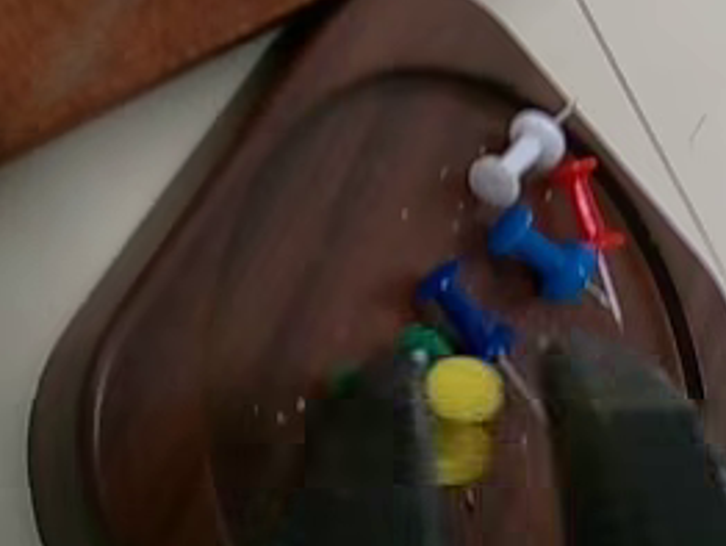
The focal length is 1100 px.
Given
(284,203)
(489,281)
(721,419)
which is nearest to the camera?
(284,203)

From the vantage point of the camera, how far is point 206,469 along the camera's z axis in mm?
108

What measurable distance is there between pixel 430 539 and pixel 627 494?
0.045ft

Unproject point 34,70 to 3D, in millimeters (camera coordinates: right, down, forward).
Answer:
(-32, -19, 105)

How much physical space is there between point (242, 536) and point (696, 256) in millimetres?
103

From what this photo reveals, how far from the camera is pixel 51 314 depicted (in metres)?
0.111

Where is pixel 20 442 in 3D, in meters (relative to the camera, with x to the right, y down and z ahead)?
(-0.033, 0.016, 0.106)

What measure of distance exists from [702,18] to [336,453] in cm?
17.0

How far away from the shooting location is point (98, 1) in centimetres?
11.2

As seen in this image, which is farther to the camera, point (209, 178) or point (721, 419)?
point (721, 419)

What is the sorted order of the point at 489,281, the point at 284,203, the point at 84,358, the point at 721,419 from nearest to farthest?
the point at 84,358 < the point at 284,203 < the point at 489,281 < the point at 721,419

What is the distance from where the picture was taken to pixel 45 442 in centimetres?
10.4

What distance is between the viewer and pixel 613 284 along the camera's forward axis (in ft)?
0.547

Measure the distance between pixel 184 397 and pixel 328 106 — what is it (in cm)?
4.2

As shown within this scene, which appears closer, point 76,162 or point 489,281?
point 76,162

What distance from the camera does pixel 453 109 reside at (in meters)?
0.148

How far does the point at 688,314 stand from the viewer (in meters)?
0.175

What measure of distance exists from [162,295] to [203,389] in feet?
0.034

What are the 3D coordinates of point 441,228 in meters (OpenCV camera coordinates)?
(0.011, -0.006, 0.143)

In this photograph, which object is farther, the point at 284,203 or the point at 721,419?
the point at 721,419

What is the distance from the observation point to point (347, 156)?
133 mm

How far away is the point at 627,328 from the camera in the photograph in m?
0.166
